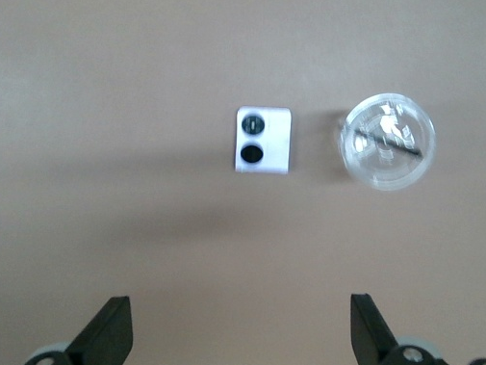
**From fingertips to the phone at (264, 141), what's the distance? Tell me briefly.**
The phone at (264, 141) is located 0.371 meters from the end effector's fingertips.

